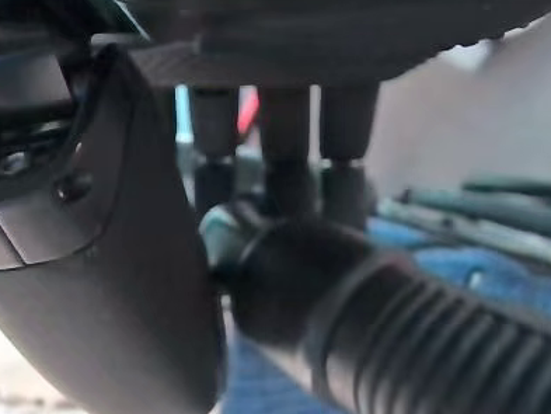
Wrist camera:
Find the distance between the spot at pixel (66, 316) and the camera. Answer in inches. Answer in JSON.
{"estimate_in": 2.6}
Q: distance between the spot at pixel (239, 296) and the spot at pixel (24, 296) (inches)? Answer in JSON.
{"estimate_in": 1.6}
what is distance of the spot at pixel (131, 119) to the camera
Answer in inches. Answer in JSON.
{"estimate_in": 2.4}
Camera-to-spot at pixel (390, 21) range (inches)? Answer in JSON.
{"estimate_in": 2.5}
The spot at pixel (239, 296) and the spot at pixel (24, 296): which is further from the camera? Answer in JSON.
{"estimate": "spot at pixel (239, 296)"}
